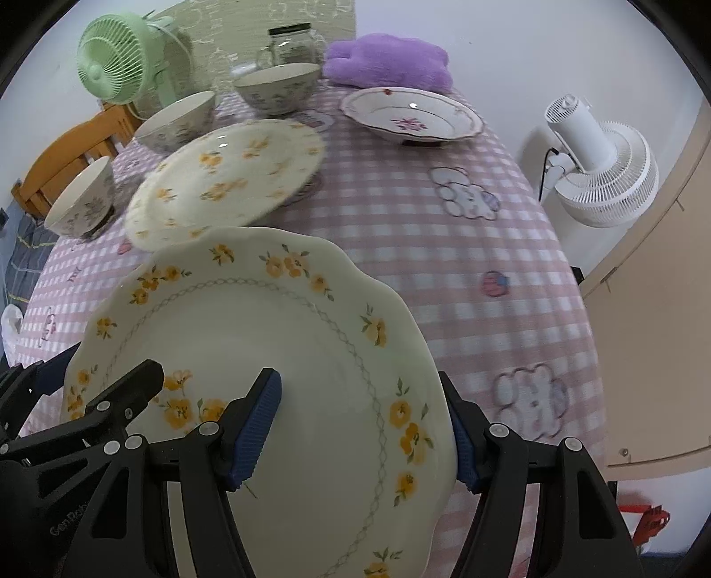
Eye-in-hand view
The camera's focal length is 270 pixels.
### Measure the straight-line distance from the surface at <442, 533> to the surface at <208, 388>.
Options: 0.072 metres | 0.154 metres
0.154 metres

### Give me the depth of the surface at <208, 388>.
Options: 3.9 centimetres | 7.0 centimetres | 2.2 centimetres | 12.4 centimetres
12.4 centimetres

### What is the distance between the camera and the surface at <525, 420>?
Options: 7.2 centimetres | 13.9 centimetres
13.9 centimetres

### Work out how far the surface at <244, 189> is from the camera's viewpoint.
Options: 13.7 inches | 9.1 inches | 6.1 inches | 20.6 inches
9.1 inches

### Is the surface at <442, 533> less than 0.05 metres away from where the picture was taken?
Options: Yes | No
No

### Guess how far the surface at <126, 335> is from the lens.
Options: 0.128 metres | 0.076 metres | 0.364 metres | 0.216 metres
0.128 metres

